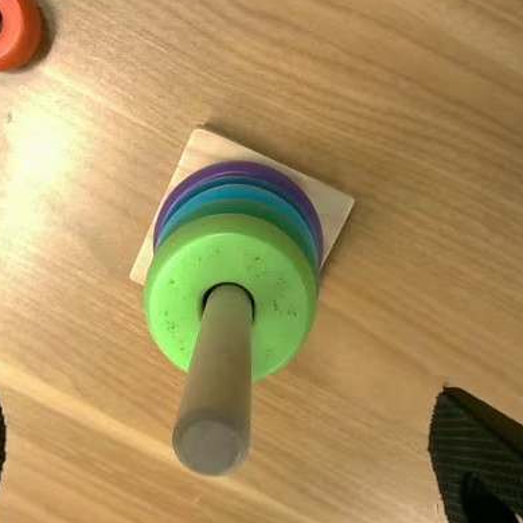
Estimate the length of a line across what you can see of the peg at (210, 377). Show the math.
True size ≈ 1.4 cm
Endpoints: (187, 372), (251, 388)
Size in the image = √((251 - 187)² + (388 - 372)²) = 66 px
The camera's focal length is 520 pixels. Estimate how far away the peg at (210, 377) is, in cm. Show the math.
Distance from the camera = focal length · true size / size in the image = 520 · 1.4 / 66 = 11.0 cm
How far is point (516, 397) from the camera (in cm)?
28.2
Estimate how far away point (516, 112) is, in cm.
25.1
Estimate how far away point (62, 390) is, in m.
0.296
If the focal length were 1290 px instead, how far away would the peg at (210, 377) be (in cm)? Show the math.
Distance from the camera = focal length · true size / size in the image = 1290 · 1.4 / 66 = 27.4 cm
